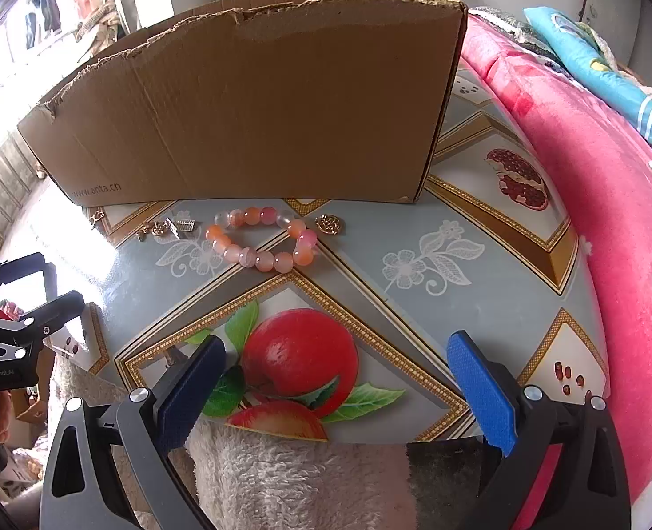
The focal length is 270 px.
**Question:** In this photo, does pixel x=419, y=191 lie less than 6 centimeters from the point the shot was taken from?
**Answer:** No

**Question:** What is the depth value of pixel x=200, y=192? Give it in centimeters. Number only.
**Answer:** 15.6

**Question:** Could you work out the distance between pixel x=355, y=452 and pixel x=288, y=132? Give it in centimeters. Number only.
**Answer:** 15.1

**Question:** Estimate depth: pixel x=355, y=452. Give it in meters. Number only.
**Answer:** 0.105

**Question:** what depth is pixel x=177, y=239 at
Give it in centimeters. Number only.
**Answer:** 14.9

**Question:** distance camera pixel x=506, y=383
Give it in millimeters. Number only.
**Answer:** 69

